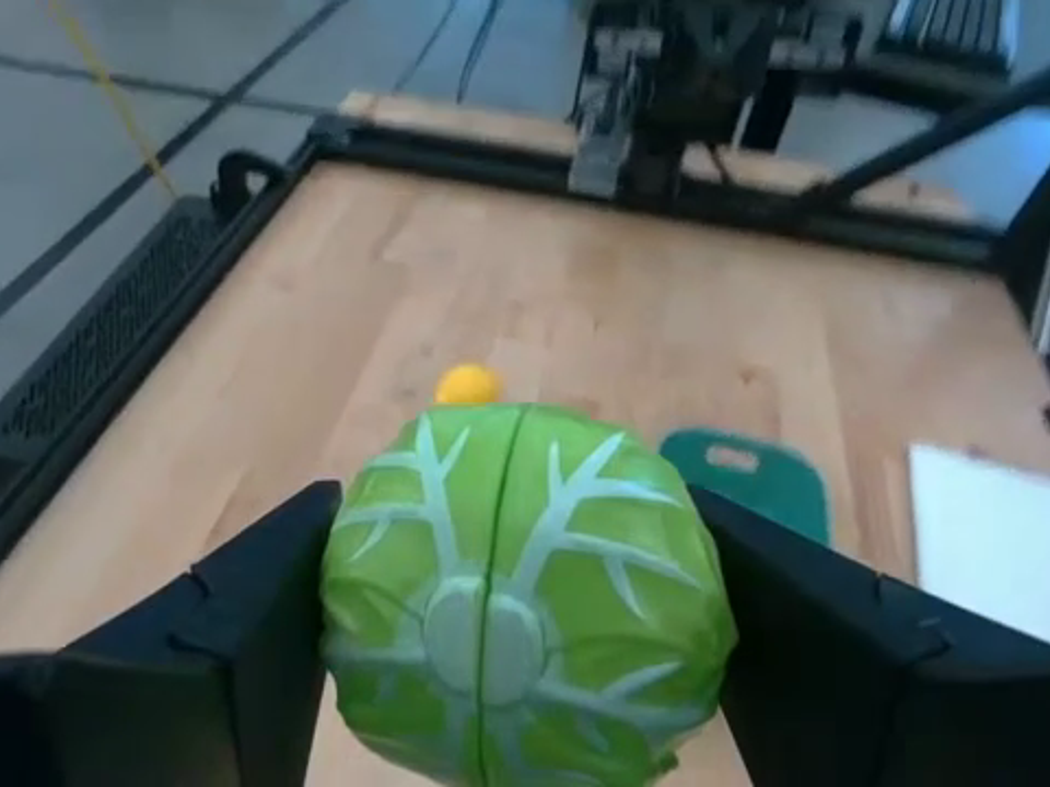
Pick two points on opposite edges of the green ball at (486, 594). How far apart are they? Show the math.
Real size: about 4.6 cm
Edges: (322, 594), (725, 594)
Size in pixels = 725 - 322 = 403 px
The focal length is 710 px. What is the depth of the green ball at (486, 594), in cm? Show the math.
Depth = focal length * real size / size in pixels = 710 * 4.6 / 403 = 8.1 cm
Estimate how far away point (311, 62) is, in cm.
281.7
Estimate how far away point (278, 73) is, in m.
2.744
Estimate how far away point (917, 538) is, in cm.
47.1
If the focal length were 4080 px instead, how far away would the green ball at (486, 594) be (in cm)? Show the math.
Depth = focal length * real size / size in pixels = 4080 * 4.6 / 403 = 46.6 cm
